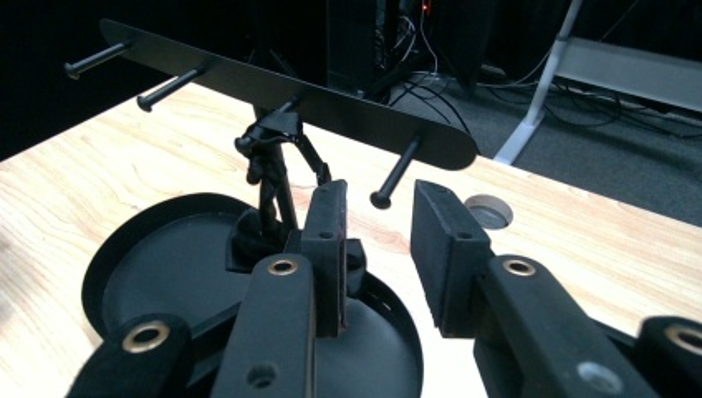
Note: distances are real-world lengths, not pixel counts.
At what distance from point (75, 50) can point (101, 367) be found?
1.012m

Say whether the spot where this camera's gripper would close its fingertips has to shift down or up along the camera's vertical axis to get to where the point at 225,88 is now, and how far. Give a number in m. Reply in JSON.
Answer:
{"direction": "up", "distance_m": 0.070}

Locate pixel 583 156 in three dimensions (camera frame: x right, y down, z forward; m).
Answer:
(0.912, -0.164, 1.398)

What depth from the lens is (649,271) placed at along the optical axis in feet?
1.034

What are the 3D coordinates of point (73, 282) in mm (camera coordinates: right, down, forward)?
(-252, 77, 326)

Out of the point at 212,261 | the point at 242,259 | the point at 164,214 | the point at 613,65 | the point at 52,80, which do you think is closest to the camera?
the point at 242,259

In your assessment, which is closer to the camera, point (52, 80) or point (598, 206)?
point (598, 206)

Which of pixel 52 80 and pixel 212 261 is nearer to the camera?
pixel 212 261

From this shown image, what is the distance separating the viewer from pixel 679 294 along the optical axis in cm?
29.9

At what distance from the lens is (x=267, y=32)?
141.0 centimetres

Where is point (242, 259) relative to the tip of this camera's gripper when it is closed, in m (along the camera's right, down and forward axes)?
(-0.078, 0.032, 0.118)

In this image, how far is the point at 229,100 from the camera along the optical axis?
0.550 m

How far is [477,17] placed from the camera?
1.347 meters

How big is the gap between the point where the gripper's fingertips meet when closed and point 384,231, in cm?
24.7

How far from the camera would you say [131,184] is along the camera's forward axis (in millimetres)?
418

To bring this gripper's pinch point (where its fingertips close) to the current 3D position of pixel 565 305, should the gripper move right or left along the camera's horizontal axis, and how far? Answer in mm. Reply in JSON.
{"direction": "right", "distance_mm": 27}

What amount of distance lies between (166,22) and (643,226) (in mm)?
1147

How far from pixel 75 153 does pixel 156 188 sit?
0.503 feet

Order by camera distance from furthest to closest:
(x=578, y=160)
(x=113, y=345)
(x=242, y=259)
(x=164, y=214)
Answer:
(x=578, y=160), (x=164, y=214), (x=242, y=259), (x=113, y=345)

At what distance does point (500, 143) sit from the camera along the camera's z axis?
4.797ft

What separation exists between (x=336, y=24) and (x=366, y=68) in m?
0.228

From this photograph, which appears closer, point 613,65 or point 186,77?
point 186,77

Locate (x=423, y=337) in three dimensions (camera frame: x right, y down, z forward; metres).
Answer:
(0.056, 0.108, 0.279)

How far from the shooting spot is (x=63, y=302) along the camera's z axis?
31.1 centimetres

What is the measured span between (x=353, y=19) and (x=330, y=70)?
0.309 m

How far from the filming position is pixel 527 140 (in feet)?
4.694

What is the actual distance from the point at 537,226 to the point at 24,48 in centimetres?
97.8
